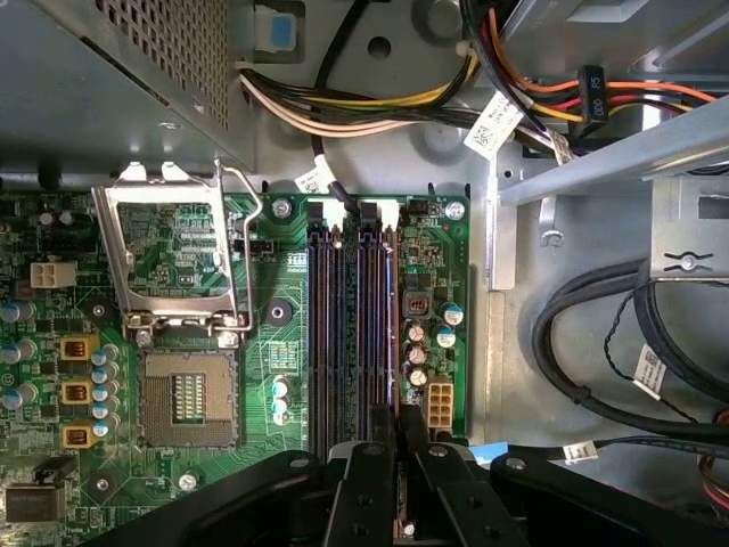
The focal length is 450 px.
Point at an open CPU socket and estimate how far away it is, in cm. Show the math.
Pixel: (182, 392)
Endpoints: (140, 398), (237, 398)
Span in pixels = 237 - 140 = 97 px
Physical span ~ 4.0 cm
Distance = focal length * physical span / span in pixels = 450 * 4.0 / 97 = 18.6 cm
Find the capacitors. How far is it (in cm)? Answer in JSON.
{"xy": [416, 333], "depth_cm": 18.0}
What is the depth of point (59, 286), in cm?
17.7
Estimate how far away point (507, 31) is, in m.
0.144
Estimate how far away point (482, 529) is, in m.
0.076
